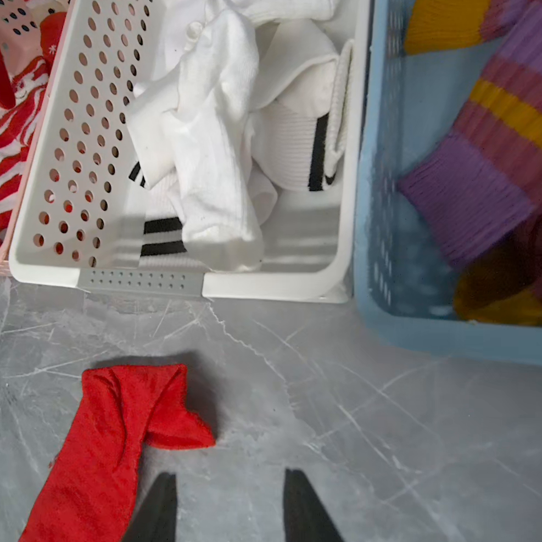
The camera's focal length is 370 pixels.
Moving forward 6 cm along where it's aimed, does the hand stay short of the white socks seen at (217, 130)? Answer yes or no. Yes.
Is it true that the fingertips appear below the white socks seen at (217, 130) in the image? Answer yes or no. Yes.
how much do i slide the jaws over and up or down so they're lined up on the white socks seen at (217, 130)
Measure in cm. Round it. 0 cm to the left and 7 cm up.
